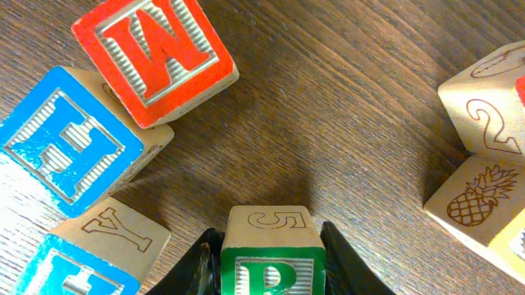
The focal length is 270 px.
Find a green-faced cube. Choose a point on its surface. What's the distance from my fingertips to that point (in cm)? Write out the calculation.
Where the fingertips would meet: pixel (260, 242), depth ≈ 9.5 cm
Green-faced cube: pixel (274, 253), depth ≈ 7.3 cm
Ahead = object depth - fingertip depth = 7.3 - 9.5 = -2.2 cm
Right of the fingertips ≈ 0.4 cm
Down from the fingertips ≈ -0.5 cm
Total distance = √(ahead² + right² + down²) = √((-2.2)² + 0.4² + (-0.5)²) = 2.3 cm
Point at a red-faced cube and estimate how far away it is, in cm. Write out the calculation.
Position in the image: (150, 41)
Edges: (107, 81), (206, 18)
Size in the image = √((206 - 107)² + (81 - 18)²) = 117 px
True size ≈ 2.9 cm
Distance from the camera = focal length · true size / size in the image = 270 · 2.9 / 117 = 6.7 cm
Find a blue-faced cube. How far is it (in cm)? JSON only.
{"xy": [74, 138], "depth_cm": 6.9}
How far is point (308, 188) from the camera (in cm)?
10.5
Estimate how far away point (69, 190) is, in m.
0.071
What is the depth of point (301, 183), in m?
0.105
